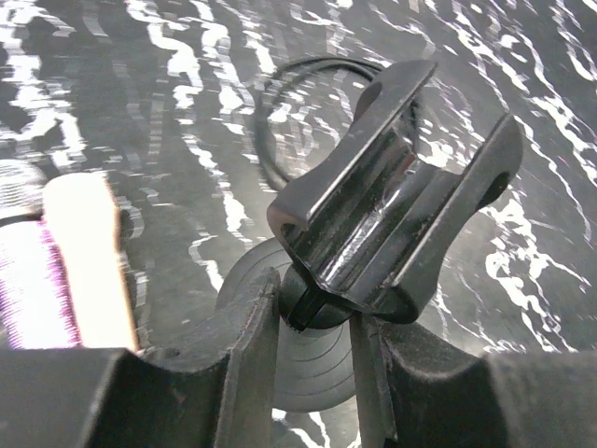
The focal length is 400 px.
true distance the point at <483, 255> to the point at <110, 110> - 14.2 in
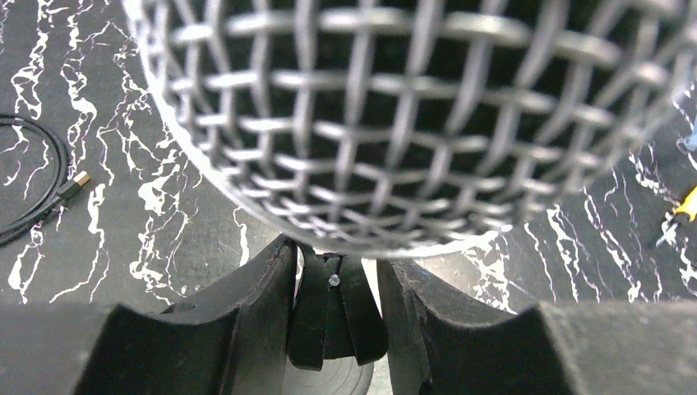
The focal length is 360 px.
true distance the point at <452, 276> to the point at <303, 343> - 11.2 in
